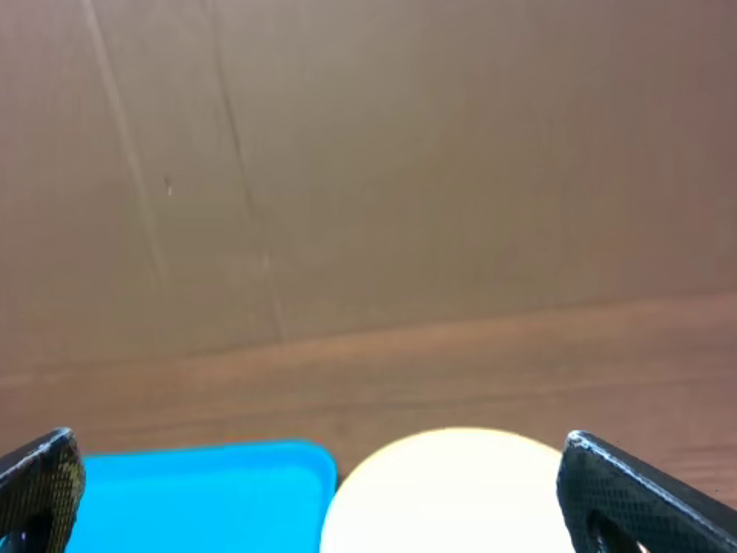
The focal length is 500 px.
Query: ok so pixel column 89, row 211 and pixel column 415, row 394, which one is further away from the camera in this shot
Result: pixel column 89, row 211
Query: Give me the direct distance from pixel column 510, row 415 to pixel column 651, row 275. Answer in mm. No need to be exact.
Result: ~284 mm
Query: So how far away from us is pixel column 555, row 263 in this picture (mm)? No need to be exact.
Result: ~613 mm
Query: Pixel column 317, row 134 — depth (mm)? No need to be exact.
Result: ~575 mm
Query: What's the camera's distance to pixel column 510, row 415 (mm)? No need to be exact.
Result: ~454 mm
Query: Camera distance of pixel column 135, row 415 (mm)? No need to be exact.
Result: ~541 mm
